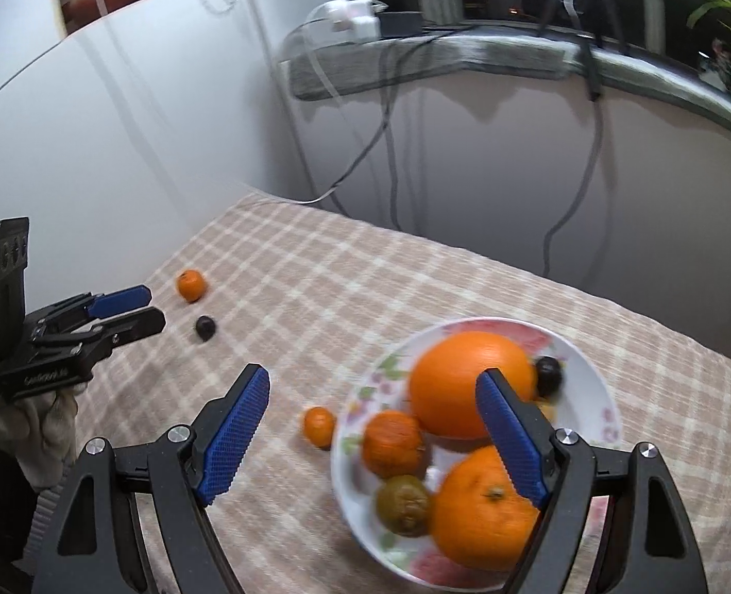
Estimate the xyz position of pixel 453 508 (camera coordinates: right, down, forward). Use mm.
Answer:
(40, 98, 118)

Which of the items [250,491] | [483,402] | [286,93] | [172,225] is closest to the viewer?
[483,402]

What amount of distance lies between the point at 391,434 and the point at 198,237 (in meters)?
0.422

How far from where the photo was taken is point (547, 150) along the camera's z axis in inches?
11.73

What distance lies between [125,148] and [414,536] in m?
0.520

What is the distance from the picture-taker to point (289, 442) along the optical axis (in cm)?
21.4

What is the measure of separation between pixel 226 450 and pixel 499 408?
8.3 cm

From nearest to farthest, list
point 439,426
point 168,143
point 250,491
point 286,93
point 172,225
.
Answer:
point 439,426 → point 250,491 → point 168,143 → point 172,225 → point 286,93

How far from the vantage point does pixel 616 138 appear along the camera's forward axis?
0.228m

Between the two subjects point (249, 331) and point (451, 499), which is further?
point (249, 331)

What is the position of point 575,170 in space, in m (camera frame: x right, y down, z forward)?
(0.246, -0.147, 0.291)

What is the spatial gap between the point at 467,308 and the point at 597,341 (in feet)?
0.393

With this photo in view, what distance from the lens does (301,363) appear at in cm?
26.0

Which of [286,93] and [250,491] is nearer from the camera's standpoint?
[250,491]

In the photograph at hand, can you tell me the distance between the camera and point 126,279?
37.9 cm

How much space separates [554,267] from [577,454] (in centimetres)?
42.0

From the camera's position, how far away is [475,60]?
0.833 feet

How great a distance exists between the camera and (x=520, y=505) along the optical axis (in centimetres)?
10.3

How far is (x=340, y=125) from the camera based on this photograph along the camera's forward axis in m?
0.464

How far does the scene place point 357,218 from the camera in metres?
0.615

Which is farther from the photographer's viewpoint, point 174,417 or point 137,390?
point 137,390

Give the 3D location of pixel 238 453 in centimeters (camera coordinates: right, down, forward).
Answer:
(-3.8, 4.7, 8.2)

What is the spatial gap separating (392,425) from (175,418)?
210 millimetres
